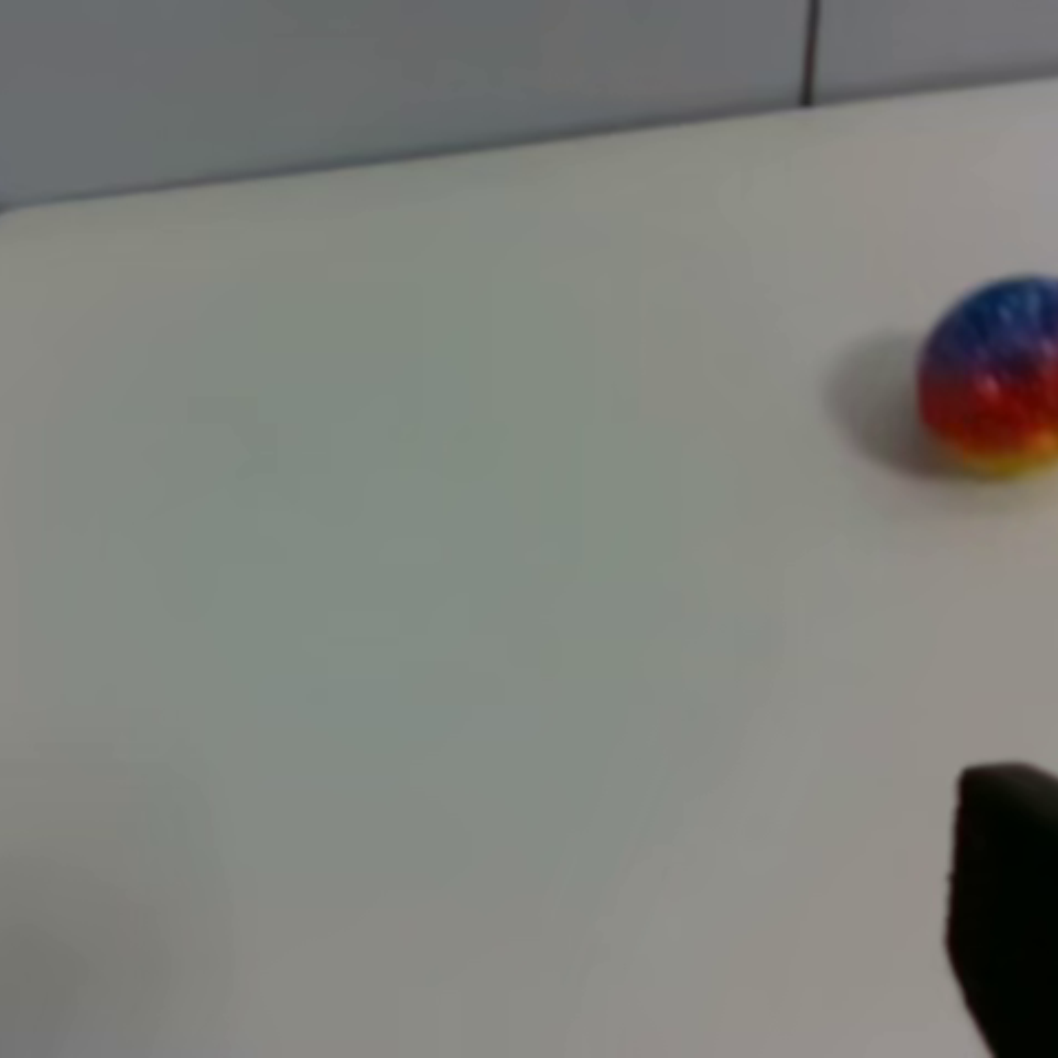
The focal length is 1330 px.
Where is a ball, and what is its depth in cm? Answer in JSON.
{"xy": [1012, 362], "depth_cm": 46.9}
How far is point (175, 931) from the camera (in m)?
0.461
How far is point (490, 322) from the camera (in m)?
0.599
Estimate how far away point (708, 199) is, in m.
0.619
